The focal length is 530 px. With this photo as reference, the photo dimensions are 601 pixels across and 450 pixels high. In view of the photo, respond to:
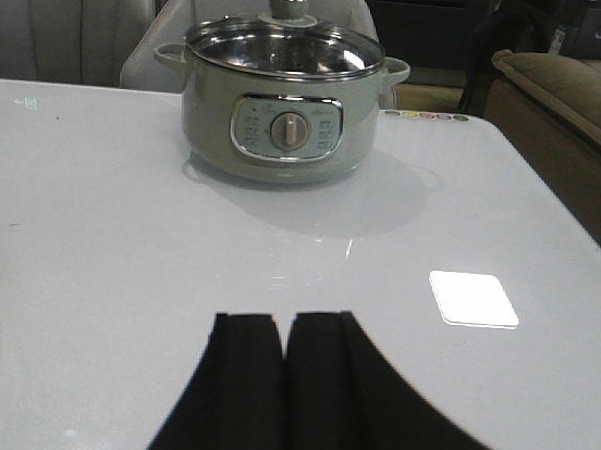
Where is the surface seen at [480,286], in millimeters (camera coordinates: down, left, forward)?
(58, -169, 517)

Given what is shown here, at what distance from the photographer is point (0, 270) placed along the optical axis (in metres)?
0.463

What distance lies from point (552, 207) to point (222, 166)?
40.2 centimetres

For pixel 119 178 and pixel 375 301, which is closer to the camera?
pixel 375 301

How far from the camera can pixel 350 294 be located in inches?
18.94

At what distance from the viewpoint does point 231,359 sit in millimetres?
99

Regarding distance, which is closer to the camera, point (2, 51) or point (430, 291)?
point (430, 291)

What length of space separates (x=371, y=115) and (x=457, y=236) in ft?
0.557

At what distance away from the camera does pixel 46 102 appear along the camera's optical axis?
0.772m

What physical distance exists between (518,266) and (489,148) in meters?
0.300

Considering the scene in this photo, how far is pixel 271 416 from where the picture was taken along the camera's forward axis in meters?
0.087

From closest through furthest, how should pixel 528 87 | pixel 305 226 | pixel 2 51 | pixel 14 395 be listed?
pixel 14 395 < pixel 305 226 < pixel 2 51 < pixel 528 87

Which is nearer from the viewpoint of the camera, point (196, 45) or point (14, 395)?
point (14, 395)

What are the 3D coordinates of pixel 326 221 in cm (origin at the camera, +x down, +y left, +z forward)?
(-0.4, -2.8, 58.4)

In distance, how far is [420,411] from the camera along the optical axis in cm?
8.4

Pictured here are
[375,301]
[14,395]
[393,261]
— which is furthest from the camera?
[393,261]

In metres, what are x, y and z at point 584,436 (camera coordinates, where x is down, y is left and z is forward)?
(0.147, -0.197, 0.390)

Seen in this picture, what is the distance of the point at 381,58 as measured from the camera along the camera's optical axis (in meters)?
0.624

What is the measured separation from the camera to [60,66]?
1444mm

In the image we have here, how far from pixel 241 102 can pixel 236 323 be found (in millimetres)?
471

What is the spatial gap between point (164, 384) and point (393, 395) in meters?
0.328

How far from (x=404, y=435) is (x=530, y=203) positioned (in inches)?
25.73

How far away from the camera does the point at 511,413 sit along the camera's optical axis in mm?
397
